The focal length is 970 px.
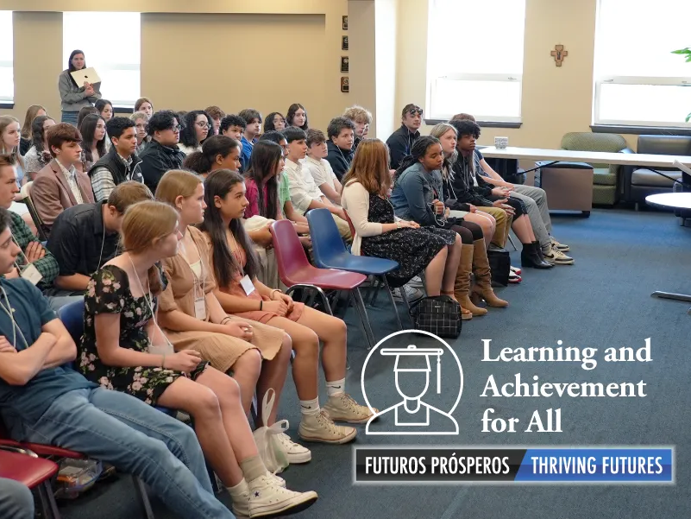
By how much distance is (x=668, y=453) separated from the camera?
151 inches

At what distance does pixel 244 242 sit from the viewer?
165 inches

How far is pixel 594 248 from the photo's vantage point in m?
8.54

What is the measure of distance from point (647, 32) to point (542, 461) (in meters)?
8.91

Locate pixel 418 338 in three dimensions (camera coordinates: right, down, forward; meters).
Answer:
(0.41, 0.44, 5.44)

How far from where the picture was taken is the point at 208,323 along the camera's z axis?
3604mm

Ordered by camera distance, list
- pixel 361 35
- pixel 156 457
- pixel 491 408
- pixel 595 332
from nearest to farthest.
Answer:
pixel 156 457 → pixel 491 408 → pixel 595 332 → pixel 361 35

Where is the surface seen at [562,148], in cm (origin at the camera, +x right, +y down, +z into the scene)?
(256, -131, 1156)

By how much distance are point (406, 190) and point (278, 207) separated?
0.91 meters

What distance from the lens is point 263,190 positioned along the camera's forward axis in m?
5.43

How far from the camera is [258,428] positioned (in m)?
3.54

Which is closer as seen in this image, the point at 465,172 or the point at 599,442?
the point at 599,442

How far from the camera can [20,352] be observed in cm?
270

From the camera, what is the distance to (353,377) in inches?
185

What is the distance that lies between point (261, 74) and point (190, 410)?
9.83 m

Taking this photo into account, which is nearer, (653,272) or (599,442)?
(599,442)

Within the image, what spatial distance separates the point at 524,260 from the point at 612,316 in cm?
167

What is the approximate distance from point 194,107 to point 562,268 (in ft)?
21.7

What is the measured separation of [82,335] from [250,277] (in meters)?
1.13

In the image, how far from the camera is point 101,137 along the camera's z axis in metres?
6.21

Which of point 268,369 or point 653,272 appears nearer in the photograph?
point 268,369

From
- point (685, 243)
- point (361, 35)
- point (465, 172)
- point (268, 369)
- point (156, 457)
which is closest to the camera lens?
point (156, 457)

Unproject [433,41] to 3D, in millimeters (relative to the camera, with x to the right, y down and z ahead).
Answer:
(1102, -2728, 12240)
